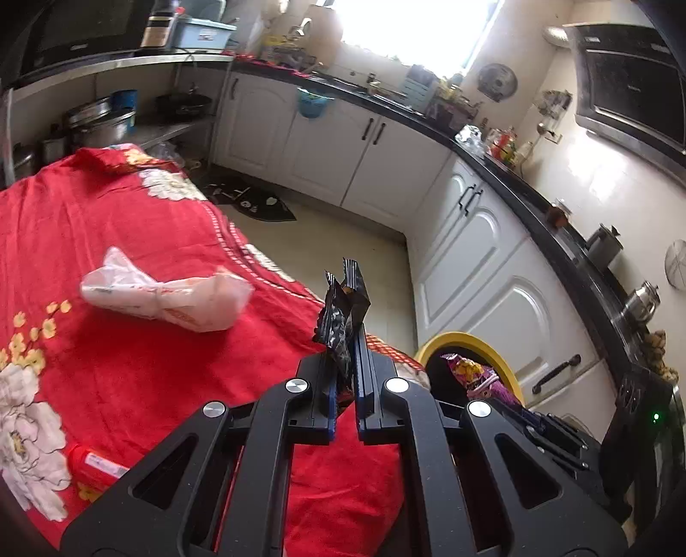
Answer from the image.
**Question:** How much larger is the depth of the bin at pixel (465, 339) than that of the red floral cloth at pixel (129, 236) in inches? Digits only.
**Answer:** 8.1

**Question:** Depth-wise, which is further back, the white-pink plastic bag at pixel (167, 296) or the spot at pixel (327, 403)?
**Answer:** white-pink plastic bag at pixel (167, 296)

**Question:** Give an estimate of the distance between the white-pink plastic bag at pixel (167, 296) and the bin at pixel (465, 339). Report lengths in inches. Digits only.
**Answer:** 19.1

**Question:** Is it the spot at pixel (319, 383) or the spot at pixel (401, 99) that's closer to the camera?
**Answer:** spot at pixel (319, 383)

**Question:** Please report the distance between the lens and the spot at pixel (317, 122). Report lengths in inches. Digits only.
**Answer:** 47.5

**Question:** Tell me if the spot at pixel (538, 234) is beyond 10 inches from the camera. (yes/no)
**Answer:** Yes

**Question:** How far off is the spot at pixel (434, 97) from whoever took this picture in inches? Digits only.
**Answer:** 56.4

**Question:** what is distance of the spot at pixel (499, 120) to the camera
Report lengths in inches. Digits only.
**Answer:** 56.2

